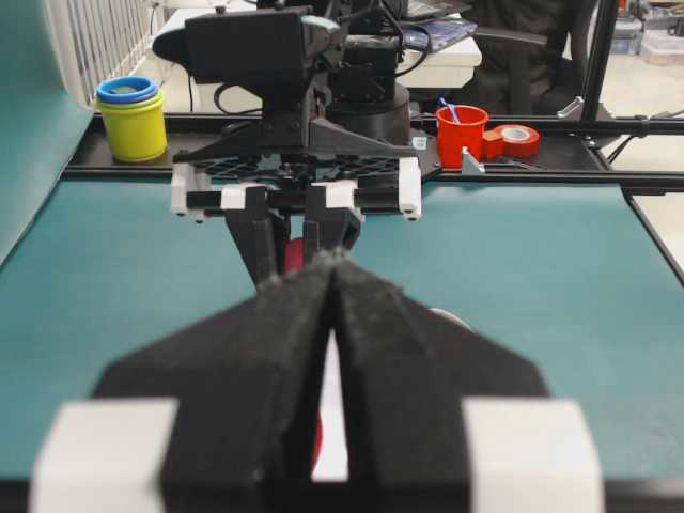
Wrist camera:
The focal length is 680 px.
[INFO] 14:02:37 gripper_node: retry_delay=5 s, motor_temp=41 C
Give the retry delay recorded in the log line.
5 s
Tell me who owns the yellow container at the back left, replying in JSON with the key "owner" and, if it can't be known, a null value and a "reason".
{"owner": null, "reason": "The photo doesn't show who owns it."}
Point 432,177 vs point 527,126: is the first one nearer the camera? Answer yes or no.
yes
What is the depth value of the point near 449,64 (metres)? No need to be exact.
roughly 1.15 metres
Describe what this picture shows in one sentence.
Two black robot grippers with white parts face each other over a teal work surface, with a yellow container, a red cup and a roll of red tape along the back.
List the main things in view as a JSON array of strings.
["black gripper in the foreground", "second black robot gripper", "teal table surface", "yellow container", "blue ring-shaped items", "red cup", "roll of red tape", "black frame rails", "dark chair"]
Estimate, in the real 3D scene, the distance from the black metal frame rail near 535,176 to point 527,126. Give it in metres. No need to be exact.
roughly 0.16 metres
